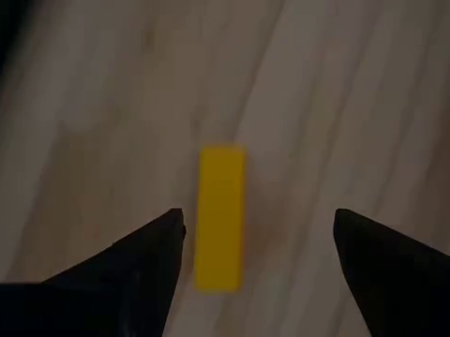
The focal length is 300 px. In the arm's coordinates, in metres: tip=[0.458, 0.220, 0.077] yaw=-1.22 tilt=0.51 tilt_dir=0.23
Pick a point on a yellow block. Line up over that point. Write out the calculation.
Yellow block: pixel (219, 215)
Where the gripper would land: (247, 222)
Offset right in the image: about -0.016 m
Offset up in the image: about 0.004 m
Image right, in the arm's axes = (cos(yaw), sin(yaw)) = (cos(-1.22), sin(-1.22)) = (0.344, -0.939)
Image up, in the arm's axes = (-sin(yaw), cos(yaw)) = (0.939, 0.344)
Move = offset right * image right + offset up * image up = -0.016 * (0.344, -0.939) + 0.004 * (0.939, 0.344) = (-0.002, 0.016) m
Target = tip + move = (0.458, 0.220) + (-0.002, 0.016) = (0.456, 0.236) m
Length of the move = sqrt((-0.002)^2 + 0.016^2) = 0.016 m
Lined up to begin with (within 0.02 m)? 0.016 < 0.02, so yes
